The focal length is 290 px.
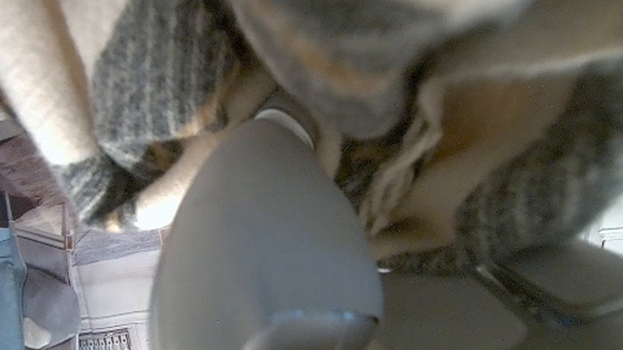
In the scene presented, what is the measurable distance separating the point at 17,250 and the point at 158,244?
14.04 inches

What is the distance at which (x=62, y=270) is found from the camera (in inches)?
16.99

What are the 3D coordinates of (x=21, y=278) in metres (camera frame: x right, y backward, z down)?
(-0.576, -0.500, 0.187)

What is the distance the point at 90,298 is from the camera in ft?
1.39

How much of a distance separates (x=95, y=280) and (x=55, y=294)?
0.10 m

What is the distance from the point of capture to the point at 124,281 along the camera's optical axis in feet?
1.37

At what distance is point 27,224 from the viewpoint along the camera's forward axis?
0.47 m

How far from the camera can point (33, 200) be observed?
469mm

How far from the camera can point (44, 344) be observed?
0.45m

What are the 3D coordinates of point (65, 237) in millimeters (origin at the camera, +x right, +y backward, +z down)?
(-412, -434, 96)

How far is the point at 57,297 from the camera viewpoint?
1.427 feet

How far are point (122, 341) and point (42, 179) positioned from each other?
11.79 inches

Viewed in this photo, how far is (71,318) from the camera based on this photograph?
42.9 cm

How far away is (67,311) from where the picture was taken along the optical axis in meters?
0.43

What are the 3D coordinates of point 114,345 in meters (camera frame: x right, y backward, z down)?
(-0.322, -0.419, 0.255)
